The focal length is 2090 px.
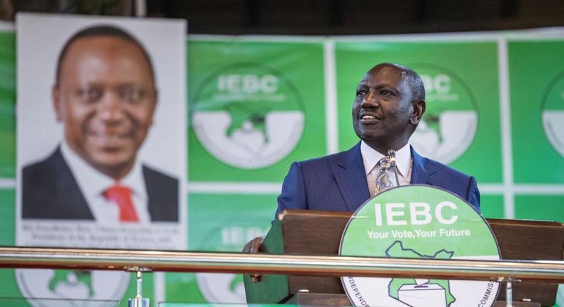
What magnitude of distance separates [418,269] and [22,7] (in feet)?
27.9

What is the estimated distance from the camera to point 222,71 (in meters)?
12.2

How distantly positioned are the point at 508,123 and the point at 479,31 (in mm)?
843

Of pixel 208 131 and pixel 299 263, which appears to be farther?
pixel 208 131

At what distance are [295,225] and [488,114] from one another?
7395 millimetres

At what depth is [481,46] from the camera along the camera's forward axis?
12453 millimetres

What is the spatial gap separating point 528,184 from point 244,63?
1.80 metres

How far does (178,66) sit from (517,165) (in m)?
2.05

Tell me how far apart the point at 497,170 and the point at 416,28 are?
172cm

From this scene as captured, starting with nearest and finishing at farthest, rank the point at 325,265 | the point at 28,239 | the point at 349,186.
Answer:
the point at 325,265 < the point at 349,186 < the point at 28,239

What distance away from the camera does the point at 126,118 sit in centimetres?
1182

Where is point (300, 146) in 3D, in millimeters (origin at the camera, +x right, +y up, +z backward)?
(109, 43, -12086)

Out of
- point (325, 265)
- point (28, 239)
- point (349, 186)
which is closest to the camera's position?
point (325, 265)

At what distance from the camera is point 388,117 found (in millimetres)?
6535

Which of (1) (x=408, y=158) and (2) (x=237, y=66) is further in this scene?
(2) (x=237, y=66)

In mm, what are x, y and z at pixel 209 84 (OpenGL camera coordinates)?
(-420, 400, -12117)

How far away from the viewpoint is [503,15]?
13859mm

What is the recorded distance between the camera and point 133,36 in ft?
39.5

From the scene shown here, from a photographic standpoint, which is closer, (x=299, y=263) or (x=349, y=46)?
(x=299, y=263)

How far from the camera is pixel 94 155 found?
1179 centimetres

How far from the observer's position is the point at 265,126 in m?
12.1

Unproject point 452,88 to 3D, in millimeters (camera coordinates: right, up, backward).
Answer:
(1004, 384, -12266)

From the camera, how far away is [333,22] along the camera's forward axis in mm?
13945
